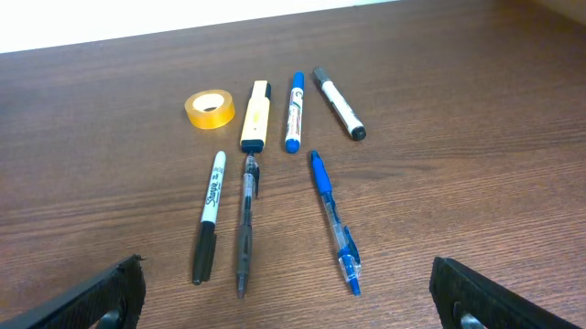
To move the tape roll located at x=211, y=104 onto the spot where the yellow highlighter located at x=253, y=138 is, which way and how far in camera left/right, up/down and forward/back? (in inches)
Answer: Right by 2.2in, then down by 1.8in, then back by 1.8in.
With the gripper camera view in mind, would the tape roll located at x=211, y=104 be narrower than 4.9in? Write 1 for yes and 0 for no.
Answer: 1
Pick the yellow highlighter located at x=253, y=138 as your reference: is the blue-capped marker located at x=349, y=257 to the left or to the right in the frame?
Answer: Right.
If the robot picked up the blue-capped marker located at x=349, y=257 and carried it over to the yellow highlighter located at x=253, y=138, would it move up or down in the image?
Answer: Up.
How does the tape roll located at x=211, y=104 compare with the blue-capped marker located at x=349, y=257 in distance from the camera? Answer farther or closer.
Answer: Farther.
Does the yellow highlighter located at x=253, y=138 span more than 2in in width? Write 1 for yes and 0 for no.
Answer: 0
